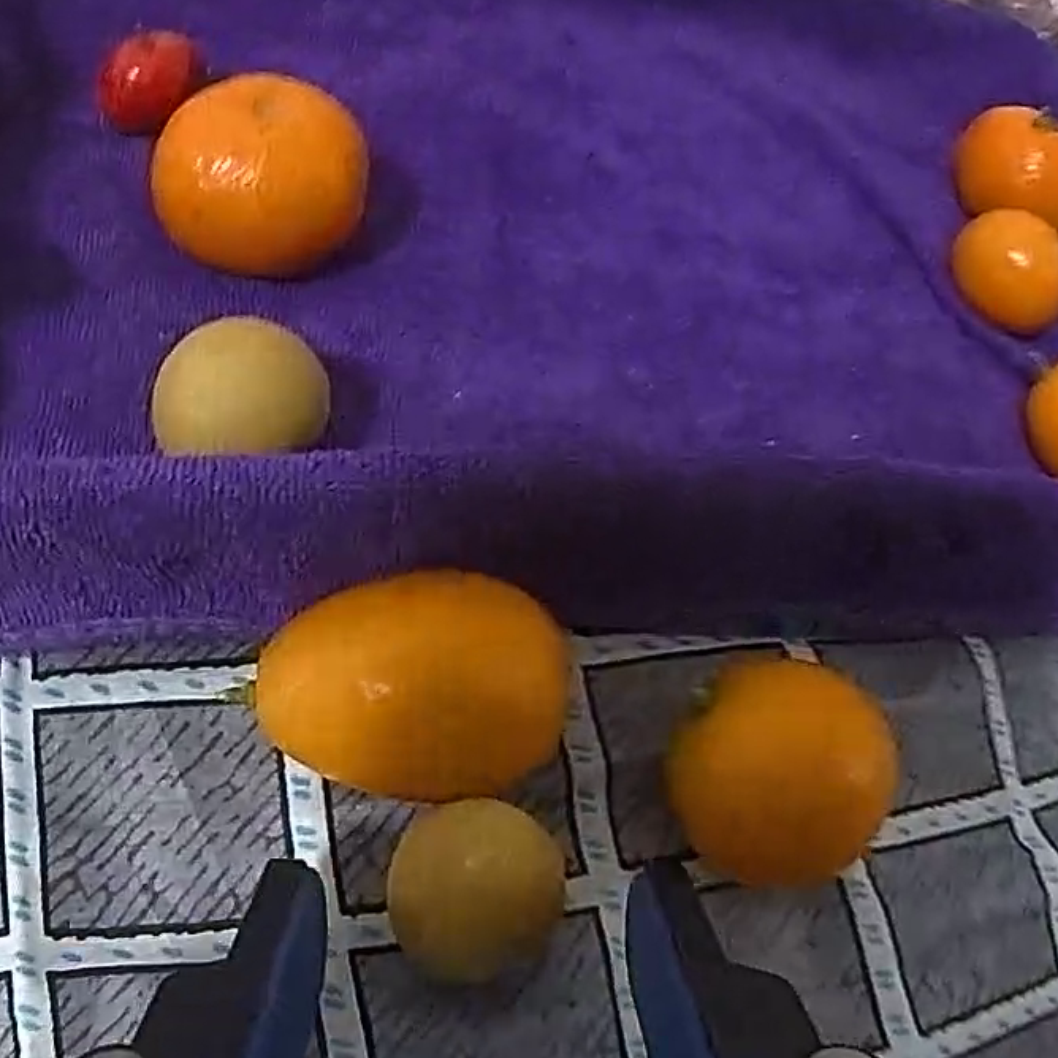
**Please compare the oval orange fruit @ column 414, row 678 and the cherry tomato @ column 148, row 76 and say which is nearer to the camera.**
oval orange fruit

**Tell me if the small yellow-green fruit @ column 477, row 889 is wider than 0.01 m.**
Yes

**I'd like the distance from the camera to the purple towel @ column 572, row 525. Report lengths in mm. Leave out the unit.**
131

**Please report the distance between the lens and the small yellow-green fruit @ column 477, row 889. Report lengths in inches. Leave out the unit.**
4.7

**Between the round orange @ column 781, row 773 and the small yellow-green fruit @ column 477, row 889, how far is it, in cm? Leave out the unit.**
4.4

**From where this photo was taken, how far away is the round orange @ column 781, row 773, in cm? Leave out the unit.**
12.8

